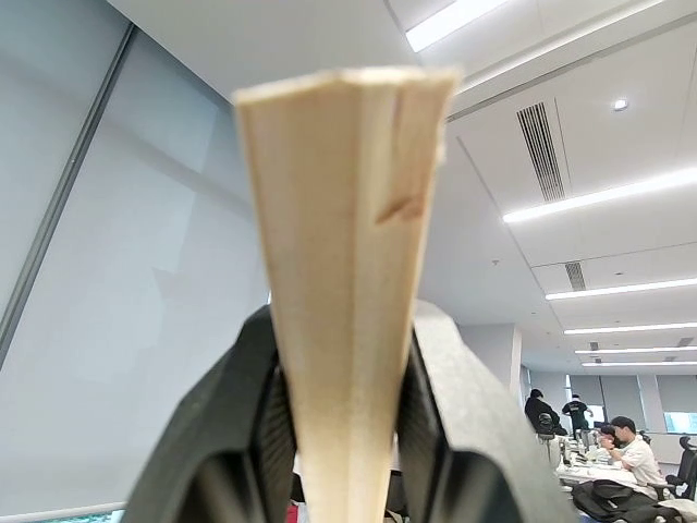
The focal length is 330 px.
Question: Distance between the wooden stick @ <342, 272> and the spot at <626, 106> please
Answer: 232.0 centimeters

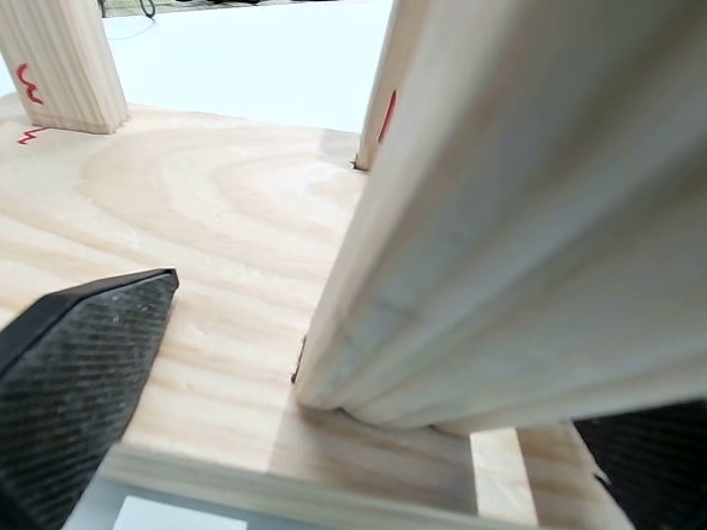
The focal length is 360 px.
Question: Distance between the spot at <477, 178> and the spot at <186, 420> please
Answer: 7.6 centimeters

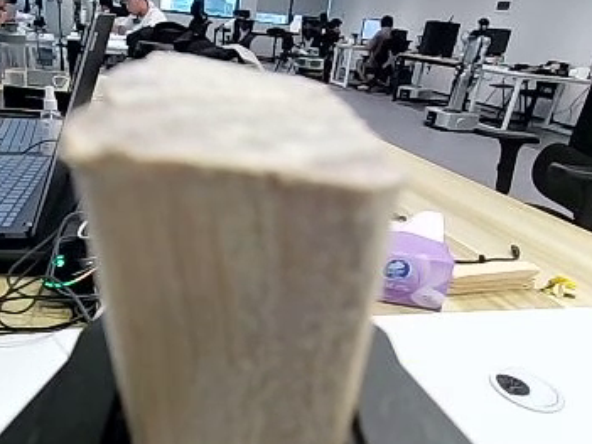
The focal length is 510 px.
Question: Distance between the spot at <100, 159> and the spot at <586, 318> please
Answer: 69.6 centimeters

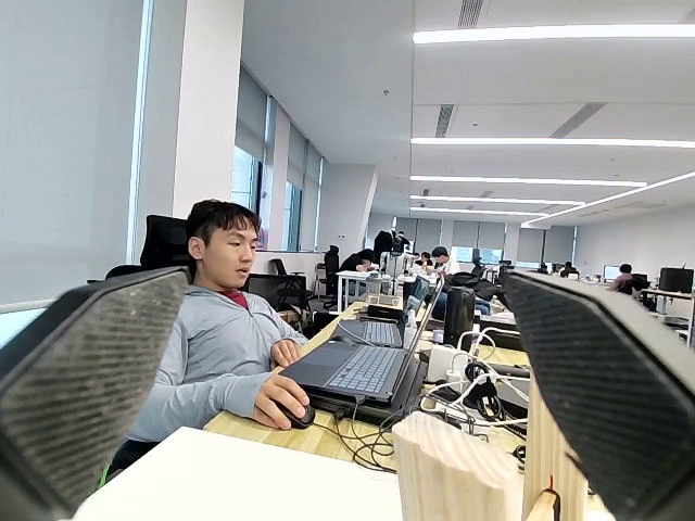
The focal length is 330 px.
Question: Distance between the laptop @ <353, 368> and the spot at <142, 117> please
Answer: 150.8 centimeters

